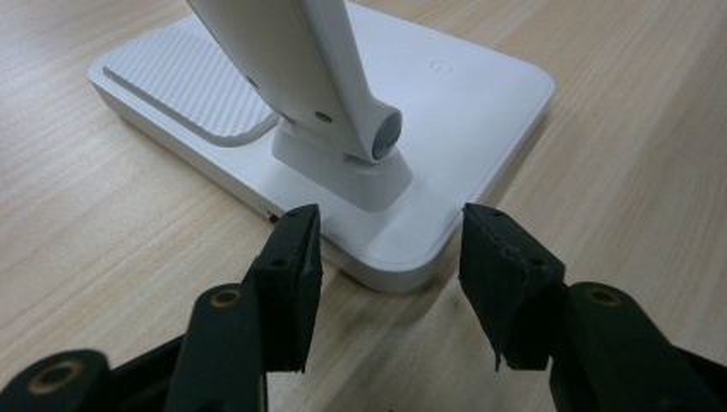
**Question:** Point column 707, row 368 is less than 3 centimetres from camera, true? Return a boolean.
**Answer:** False

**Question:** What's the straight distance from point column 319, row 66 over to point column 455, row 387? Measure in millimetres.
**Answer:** 87 millimetres

